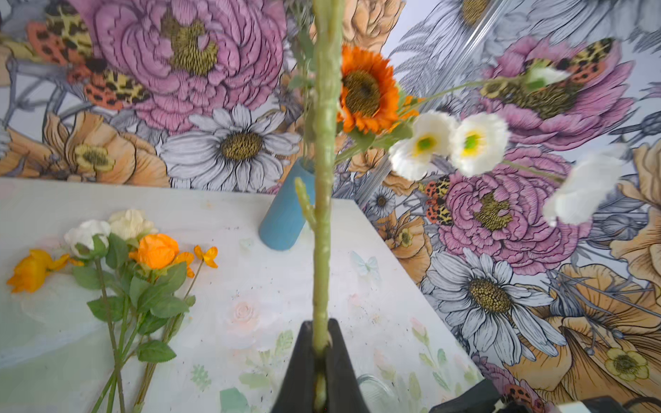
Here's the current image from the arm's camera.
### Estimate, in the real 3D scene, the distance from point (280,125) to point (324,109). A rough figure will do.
around 23 inches

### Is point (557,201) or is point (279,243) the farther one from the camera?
point (279,243)

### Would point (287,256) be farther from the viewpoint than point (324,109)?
yes

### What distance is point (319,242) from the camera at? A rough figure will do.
around 3 inches

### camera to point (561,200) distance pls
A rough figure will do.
around 8 inches

